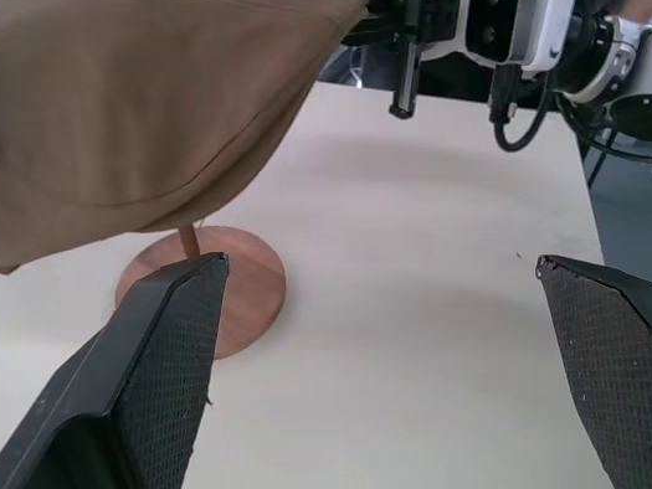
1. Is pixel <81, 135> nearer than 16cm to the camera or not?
No
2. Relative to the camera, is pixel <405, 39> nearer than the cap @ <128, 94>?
No
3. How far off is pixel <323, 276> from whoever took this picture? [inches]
17.8in
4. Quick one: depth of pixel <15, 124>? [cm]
22.3cm
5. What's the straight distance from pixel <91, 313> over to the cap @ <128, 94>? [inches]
10.4in
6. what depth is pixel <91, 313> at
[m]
0.418m
